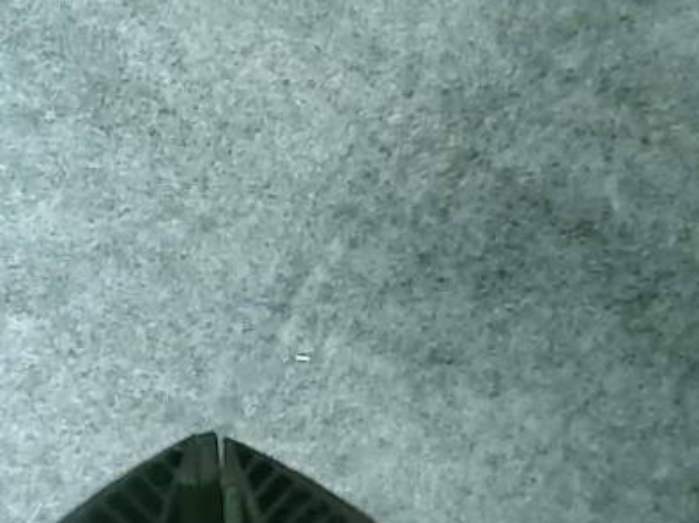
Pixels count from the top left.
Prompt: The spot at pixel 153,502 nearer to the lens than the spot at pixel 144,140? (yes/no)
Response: Yes.

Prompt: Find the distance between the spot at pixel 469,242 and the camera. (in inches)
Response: 8

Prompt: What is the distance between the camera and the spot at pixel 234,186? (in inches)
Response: 7

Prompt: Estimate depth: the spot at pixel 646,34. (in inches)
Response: 7

